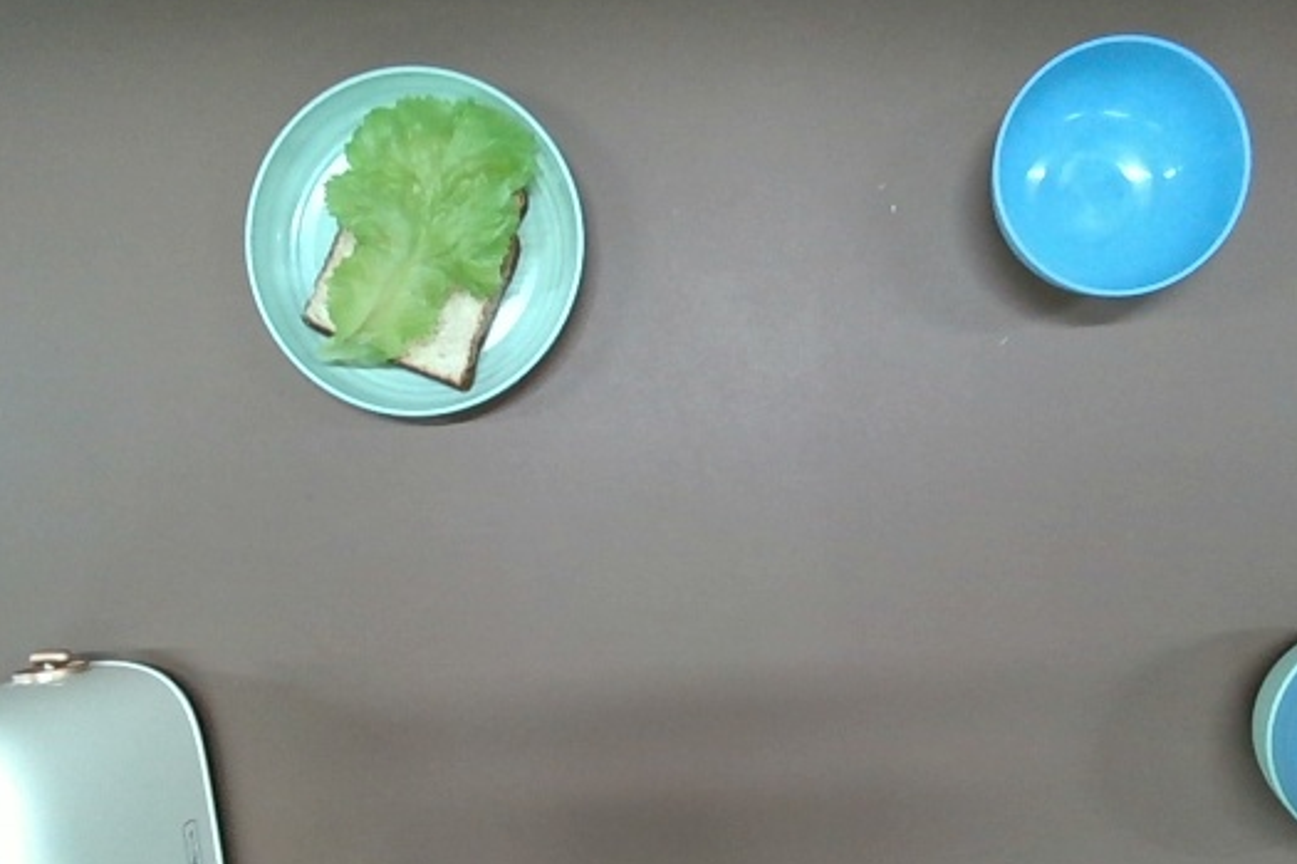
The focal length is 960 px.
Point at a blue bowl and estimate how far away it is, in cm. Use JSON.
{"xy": [1122, 159], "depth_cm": 54.6}
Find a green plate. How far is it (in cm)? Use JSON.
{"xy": [290, 228], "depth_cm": 57.1}
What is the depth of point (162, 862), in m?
0.544
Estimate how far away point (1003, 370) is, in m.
0.568
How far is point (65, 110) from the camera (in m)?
0.583
